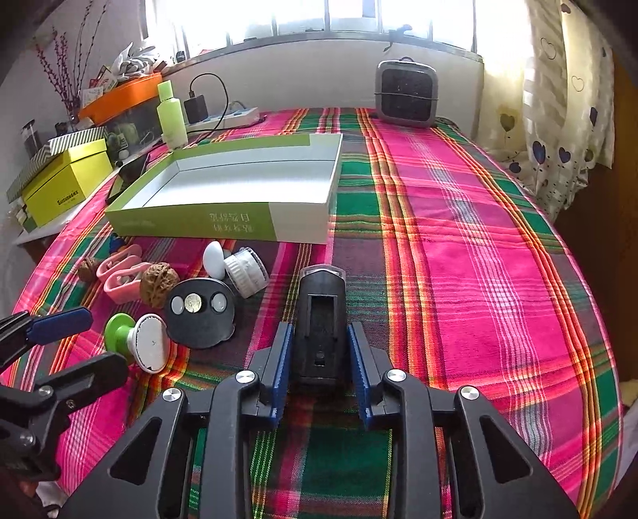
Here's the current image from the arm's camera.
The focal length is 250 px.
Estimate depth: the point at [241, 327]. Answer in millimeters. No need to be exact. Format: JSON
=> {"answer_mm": 135}
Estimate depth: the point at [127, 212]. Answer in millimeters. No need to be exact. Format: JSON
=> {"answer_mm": 179}
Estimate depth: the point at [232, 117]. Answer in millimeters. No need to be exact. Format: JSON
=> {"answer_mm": 433}
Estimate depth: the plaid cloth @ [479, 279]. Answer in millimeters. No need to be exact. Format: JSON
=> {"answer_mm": 144}
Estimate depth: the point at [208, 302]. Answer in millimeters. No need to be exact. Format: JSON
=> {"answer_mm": 126}
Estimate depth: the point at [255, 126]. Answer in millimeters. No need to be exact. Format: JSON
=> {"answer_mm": 429}
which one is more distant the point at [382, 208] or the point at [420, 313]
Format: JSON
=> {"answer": "point at [382, 208]"}
